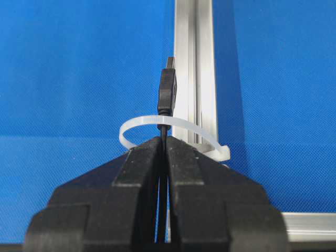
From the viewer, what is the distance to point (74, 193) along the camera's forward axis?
0.256 feet

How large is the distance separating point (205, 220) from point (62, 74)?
0.23 metres

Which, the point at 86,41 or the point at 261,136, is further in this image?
the point at 86,41

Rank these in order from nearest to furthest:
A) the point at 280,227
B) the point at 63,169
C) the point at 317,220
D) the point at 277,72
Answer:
the point at 280,227 < the point at 317,220 < the point at 63,169 < the point at 277,72

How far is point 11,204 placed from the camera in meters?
0.22

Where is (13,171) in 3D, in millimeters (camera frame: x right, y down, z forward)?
(-105, 28, 234)

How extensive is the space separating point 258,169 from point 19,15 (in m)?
0.25

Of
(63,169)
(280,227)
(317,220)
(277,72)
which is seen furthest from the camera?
(277,72)

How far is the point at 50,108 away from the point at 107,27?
3.58 inches

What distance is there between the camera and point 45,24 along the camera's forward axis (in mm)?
301

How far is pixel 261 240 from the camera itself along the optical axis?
6.5cm

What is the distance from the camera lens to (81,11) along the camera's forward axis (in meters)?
0.31

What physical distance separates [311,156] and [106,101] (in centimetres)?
15.3

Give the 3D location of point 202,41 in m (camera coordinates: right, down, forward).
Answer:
(0.027, -0.067, 0.254)

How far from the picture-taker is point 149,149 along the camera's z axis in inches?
5.01

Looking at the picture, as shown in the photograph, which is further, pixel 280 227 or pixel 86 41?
pixel 86 41

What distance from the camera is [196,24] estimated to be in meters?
0.27

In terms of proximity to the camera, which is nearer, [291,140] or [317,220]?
[317,220]

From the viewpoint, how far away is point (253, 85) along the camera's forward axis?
0.865ft

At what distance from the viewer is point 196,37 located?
261mm

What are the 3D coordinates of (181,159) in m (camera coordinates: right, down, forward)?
(0.005, 0.009, 0.112)

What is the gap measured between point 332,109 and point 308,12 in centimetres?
10.1

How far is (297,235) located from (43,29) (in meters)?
0.26
